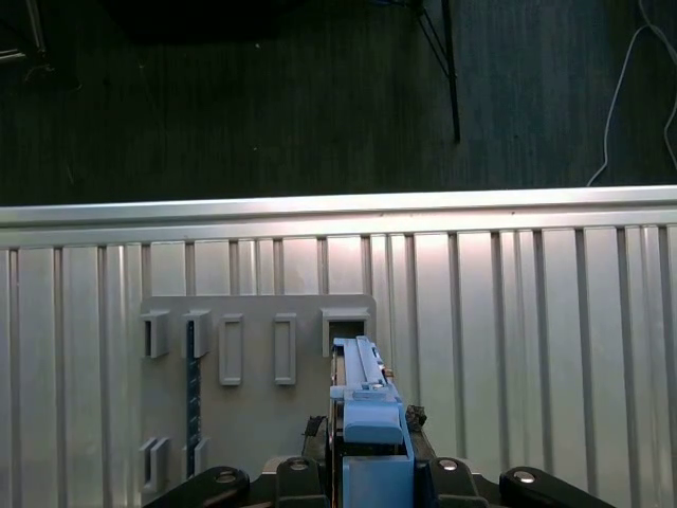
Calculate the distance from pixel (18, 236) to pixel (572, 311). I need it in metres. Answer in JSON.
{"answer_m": 0.507}
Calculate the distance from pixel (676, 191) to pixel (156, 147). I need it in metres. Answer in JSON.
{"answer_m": 1.194}
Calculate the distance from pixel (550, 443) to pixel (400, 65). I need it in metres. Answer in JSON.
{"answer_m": 1.113}
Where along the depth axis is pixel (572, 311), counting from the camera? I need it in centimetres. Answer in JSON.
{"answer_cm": 38.3}
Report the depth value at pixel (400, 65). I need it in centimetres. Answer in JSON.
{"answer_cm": 121.5}
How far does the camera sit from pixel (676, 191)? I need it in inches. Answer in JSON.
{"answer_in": 15.2}
